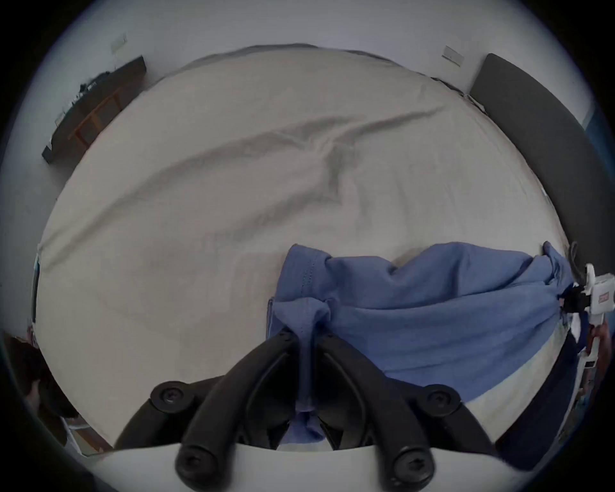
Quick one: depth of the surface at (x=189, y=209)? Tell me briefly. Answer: Estimated at 5.3 in.
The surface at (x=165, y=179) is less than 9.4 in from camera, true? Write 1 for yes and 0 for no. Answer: 1
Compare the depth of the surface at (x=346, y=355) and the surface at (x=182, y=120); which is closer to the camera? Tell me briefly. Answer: It looks like the surface at (x=346, y=355) is nearer.
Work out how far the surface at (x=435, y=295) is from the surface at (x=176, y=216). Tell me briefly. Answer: 9.2 in or so.
